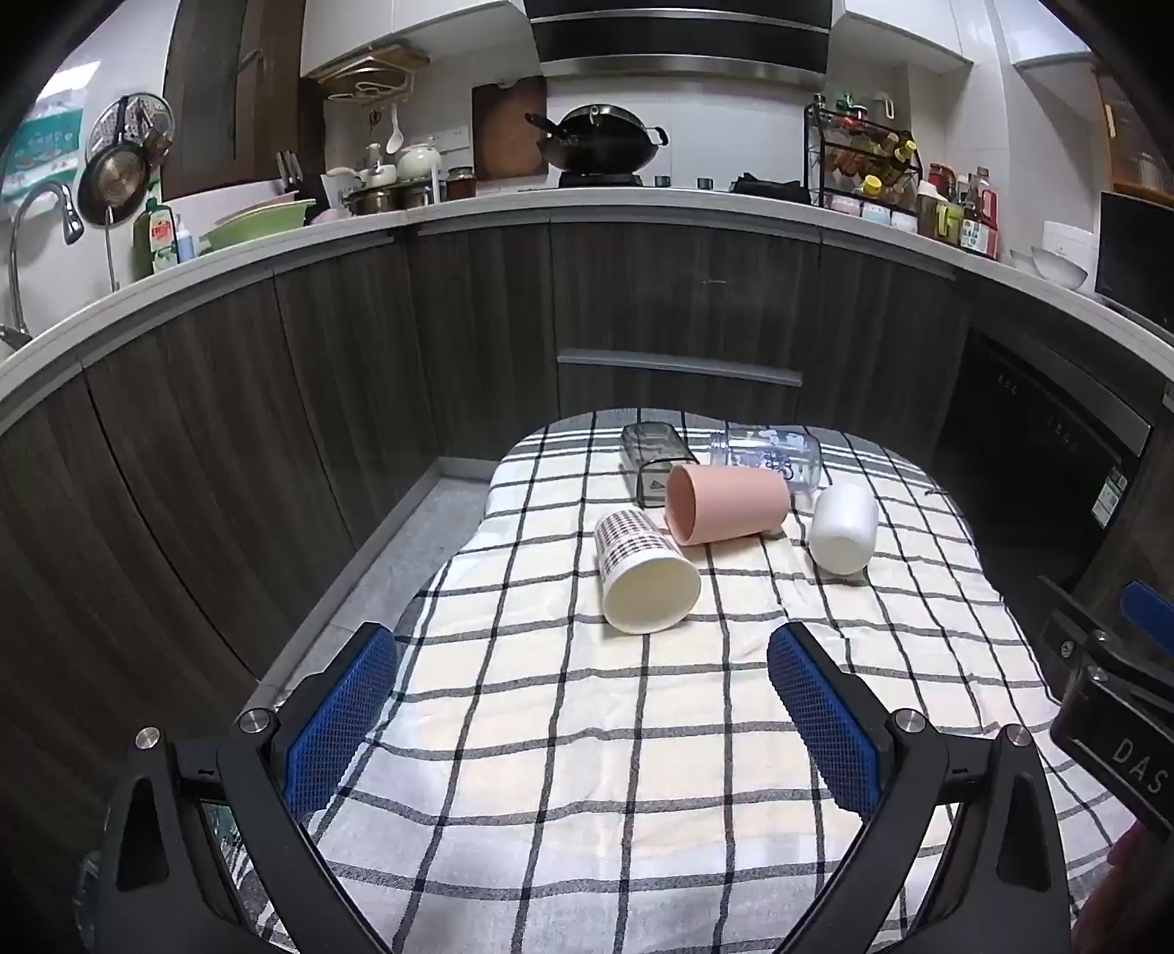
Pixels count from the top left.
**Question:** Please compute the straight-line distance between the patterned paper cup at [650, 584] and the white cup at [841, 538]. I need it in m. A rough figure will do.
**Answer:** Close to 0.18 metres.

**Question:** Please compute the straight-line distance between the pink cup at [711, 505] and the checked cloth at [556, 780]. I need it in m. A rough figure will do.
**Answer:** Close to 0.25 metres.

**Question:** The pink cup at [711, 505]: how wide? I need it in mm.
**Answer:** Approximately 65 millimetres.

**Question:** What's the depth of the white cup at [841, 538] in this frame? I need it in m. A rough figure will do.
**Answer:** Roughly 0.34 metres.

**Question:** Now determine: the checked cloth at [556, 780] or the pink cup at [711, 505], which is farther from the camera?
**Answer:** The pink cup is further away.

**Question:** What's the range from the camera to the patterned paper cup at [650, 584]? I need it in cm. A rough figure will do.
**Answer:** About 31 centimetres.

